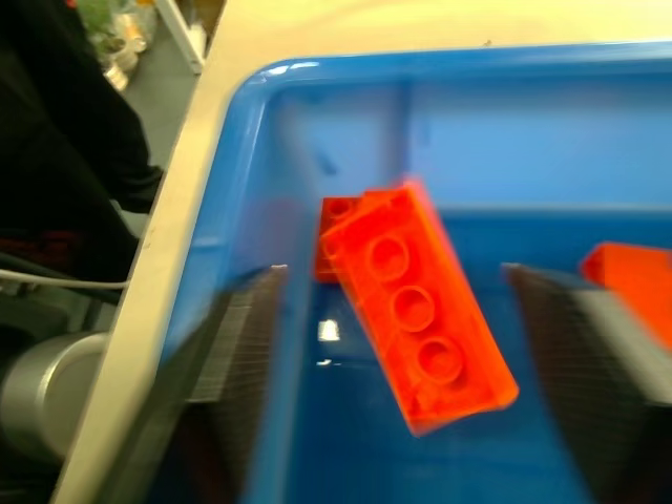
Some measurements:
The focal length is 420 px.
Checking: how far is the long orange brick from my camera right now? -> Around 11.4 centimetres.
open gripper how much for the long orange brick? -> Around 3.1 centimetres.
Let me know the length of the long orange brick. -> Around 6.9 centimetres.
